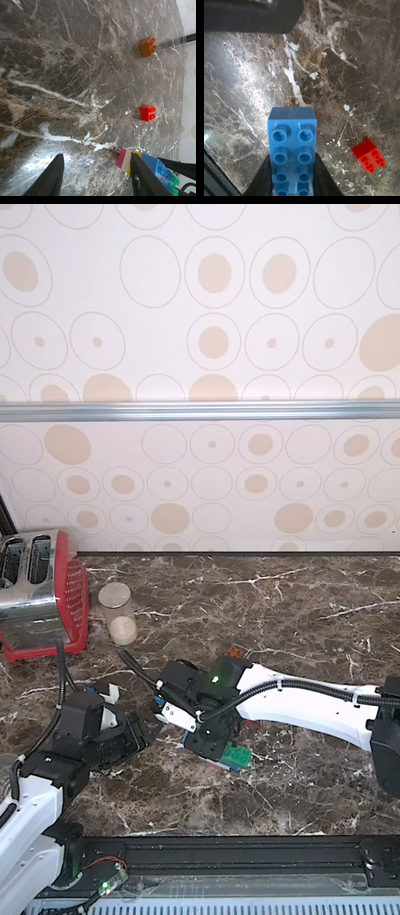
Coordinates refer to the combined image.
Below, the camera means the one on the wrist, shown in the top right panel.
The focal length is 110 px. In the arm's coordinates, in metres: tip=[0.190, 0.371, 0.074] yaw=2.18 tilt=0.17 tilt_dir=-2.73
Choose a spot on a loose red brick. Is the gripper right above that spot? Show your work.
Loose red brick: pixel (368, 156)
Spot straight below the gripper: (293, 160)
Gap right in the picture: about 0.109 m
Gap up in the picture: about -0.043 m, after correcting for the viewing angle (in raw pixels, the point is above the landing spot)
Picture right, in the arm's axes = (cos(yaw), sin(yaw)) = (cos(2.18), sin(2.18)) = (-0.572, 0.820)
Picture up, in the arm's axes = (-sin(yaw), cos(yaw)) = (-0.820, -0.572)
Move = gap right * picture right + gap up * picture up = 0.109 * (-0.572, 0.820) + (-0.043) * (-0.820, -0.572) = (-0.027, 0.114) m
Goal = tip + move = (0.190, 0.371) + (-0.027, 0.114) = (0.163, 0.485) m
Distance to move = sqrt((-0.027)^2 + 0.114^2) = 0.117 m
Lined up (within 0.02 m)? 0.117 >= 0.02, so no
